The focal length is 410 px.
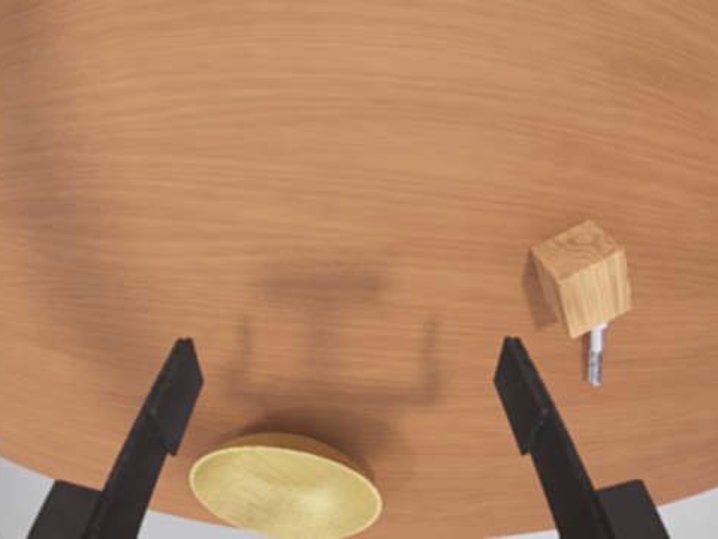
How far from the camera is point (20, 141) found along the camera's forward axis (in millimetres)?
182

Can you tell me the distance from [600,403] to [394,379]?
178 millimetres

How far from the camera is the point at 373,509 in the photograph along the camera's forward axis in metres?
0.280

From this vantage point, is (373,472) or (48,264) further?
(373,472)

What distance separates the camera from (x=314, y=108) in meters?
0.182

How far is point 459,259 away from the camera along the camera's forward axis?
21.9 cm

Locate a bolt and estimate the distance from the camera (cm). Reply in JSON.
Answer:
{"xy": [596, 354], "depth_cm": 23.6}

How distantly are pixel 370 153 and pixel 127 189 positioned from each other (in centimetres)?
13.6

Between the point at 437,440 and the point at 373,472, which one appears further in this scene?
the point at 373,472

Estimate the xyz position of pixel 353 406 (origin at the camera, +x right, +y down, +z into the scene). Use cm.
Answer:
(-0.3, 9.6, 27.5)

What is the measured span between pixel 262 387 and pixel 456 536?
1.007 feet

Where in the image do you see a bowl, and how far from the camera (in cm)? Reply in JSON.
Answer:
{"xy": [286, 487], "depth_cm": 32.3}

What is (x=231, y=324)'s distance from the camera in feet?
0.795

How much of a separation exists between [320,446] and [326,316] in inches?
3.71

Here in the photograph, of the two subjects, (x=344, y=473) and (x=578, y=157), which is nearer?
(x=578, y=157)

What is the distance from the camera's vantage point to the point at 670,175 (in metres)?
0.191

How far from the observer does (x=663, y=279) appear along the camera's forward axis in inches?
8.81

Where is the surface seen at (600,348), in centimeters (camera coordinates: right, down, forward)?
(15.9, 5.1, 23.2)

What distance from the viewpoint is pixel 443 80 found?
175mm

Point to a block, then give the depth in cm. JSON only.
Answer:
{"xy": [584, 277], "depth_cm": 17.8}
